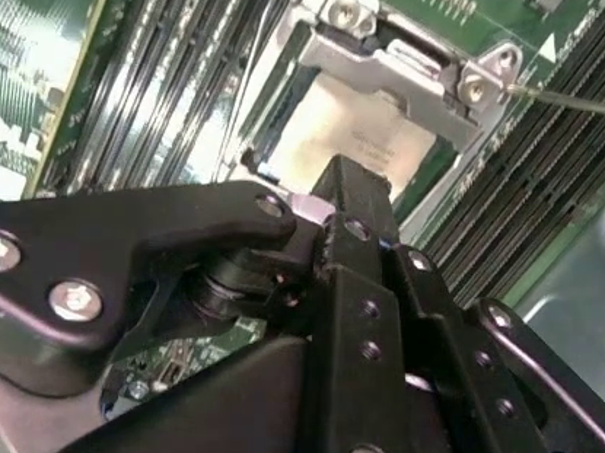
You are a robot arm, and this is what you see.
Distance, the thin socket lever at pixel (x=604, y=108) to the cpu at pixel (x=336, y=125)? Measure in cm.
Answer:
8.7
So how far away from us is the thin socket lever at pixel (x=604, y=108) in this picture? Measure in cm.
Answer:
18.3
From the camera's point of view, is the cpu at pixel (x=336, y=125) or the spot at (x=292, y=328) farther away?
Answer:
cpu at pixel (x=336, y=125)
Which is the closer of the two, the spot at (x=162, y=182) or the spot at (x=503, y=316)?
Answer:
spot at (x=503, y=316)
